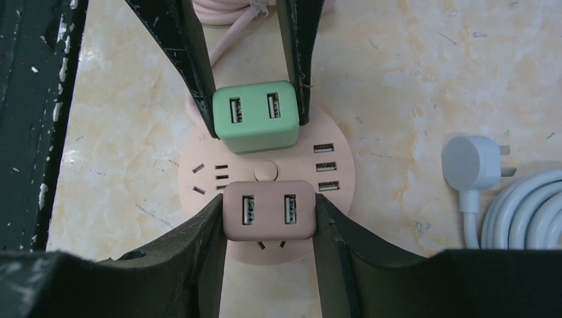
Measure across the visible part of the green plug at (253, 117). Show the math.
Real size ~ 3.9 cm
Endpoints: (214, 122), (297, 112)
Size in pixels = sqrt((297 - 214)**2 + (122 - 112)**2) = 84 px
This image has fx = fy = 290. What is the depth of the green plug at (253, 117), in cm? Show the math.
Depth = focal length * real size / size in pixels = 290 * 3.9 / 84 = 13.5 cm
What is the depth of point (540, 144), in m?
0.207
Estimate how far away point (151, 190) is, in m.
0.208
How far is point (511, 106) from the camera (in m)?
0.211
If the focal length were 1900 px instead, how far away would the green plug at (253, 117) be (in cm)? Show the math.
Depth = focal length * real size / size in pixels = 1900 * 3.9 / 84 = 88.2 cm
